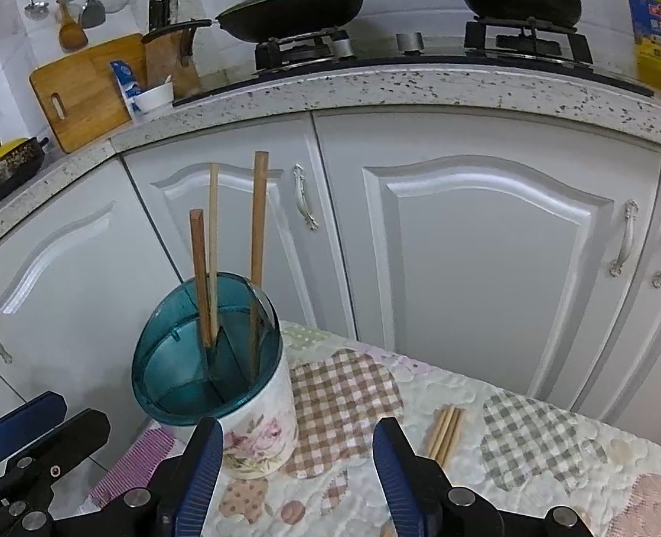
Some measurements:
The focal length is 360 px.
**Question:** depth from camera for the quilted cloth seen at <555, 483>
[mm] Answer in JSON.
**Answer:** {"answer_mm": 218}

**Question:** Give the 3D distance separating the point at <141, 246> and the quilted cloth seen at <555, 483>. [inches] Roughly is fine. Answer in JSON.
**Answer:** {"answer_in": 32}

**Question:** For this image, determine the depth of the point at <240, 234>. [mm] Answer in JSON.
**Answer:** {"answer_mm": 651}

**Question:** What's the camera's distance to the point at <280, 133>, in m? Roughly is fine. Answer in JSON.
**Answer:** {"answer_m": 0.48}

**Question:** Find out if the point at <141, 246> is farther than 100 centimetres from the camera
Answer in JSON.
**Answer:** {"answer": false}

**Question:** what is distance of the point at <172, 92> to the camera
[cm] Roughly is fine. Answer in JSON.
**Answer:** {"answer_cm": 83}

